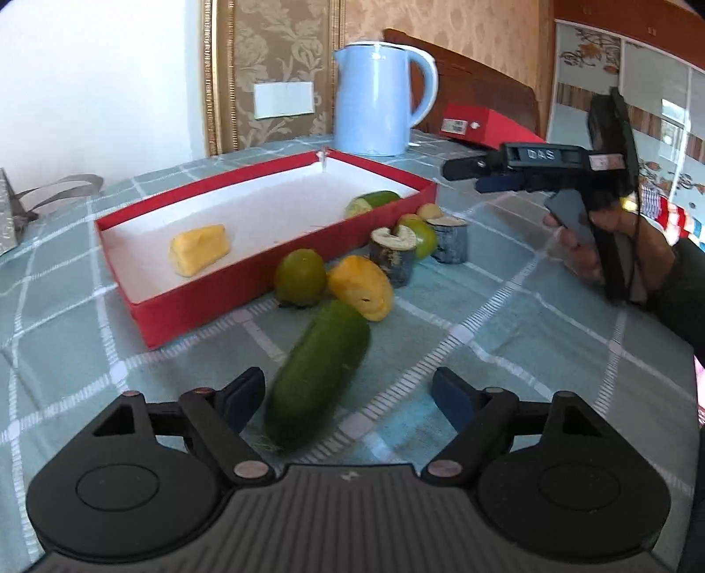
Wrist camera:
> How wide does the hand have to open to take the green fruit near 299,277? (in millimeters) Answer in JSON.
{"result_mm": 32}
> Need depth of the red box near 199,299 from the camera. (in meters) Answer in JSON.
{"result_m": 0.18}
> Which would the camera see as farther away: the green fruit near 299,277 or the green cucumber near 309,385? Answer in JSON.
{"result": "green fruit"}
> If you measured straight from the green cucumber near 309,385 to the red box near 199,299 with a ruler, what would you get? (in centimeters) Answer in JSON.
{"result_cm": 10}
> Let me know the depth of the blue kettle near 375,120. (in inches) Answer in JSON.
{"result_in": 22}
